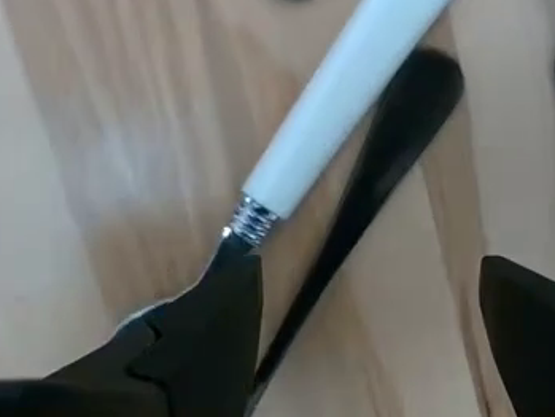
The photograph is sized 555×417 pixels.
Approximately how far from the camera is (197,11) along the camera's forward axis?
12.6cm

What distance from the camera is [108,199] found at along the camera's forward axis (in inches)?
5.09

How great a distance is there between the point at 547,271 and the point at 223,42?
10.1 centimetres

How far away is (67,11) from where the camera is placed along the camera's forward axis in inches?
4.99

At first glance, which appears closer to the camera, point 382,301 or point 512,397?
point 512,397

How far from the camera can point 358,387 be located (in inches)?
5.16

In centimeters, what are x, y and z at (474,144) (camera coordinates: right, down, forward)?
(5.0, -1.6, 12.7)

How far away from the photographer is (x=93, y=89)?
0.419ft

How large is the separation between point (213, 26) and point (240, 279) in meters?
0.066

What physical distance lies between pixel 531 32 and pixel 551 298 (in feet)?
0.256

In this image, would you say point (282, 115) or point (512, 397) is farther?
point (282, 115)

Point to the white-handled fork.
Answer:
[352, 74]

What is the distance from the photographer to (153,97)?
5.02 inches

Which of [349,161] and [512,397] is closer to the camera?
[512,397]

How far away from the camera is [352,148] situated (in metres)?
0.127

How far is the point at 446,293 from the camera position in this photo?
12.9cm

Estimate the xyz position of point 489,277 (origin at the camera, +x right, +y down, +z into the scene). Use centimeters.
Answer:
(4.2, 1.4, 9.9)

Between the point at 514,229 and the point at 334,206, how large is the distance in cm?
4.7
